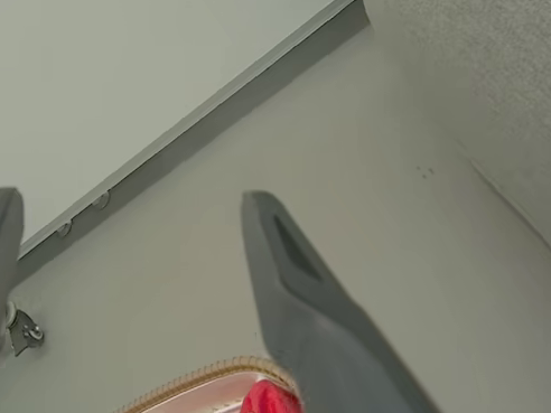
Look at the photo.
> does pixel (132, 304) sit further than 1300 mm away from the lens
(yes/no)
No
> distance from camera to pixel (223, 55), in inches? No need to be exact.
29 in
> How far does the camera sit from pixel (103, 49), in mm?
662 mm
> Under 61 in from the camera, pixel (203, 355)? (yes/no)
Yes
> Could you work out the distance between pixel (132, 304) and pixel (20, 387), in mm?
233 mm
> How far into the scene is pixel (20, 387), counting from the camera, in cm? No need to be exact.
79 cm
